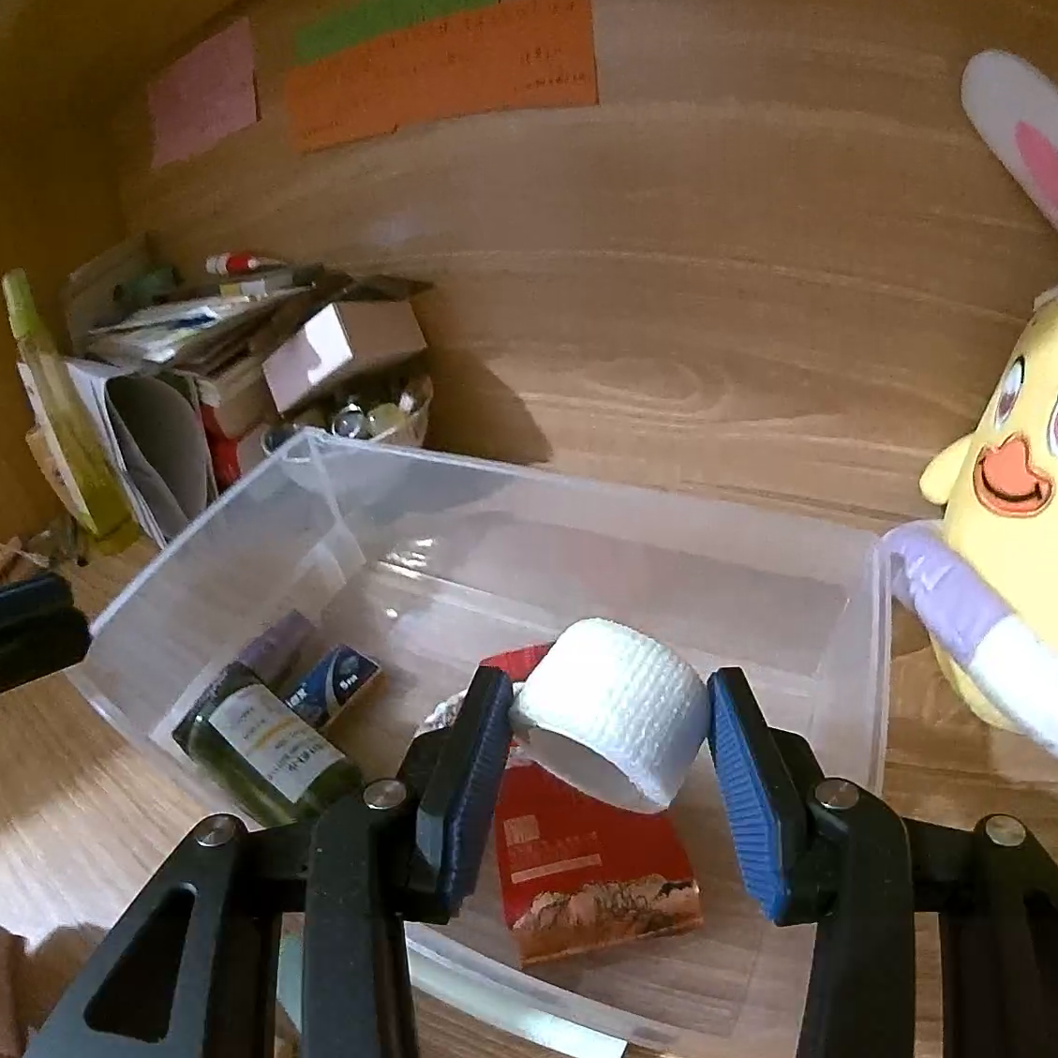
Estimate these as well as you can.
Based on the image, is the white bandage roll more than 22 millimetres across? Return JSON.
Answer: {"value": true}
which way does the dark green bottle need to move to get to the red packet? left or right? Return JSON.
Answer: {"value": "right"}
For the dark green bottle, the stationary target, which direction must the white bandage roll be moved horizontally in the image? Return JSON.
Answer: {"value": "left"}
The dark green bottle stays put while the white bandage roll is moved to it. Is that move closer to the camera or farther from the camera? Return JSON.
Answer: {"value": "farther"}
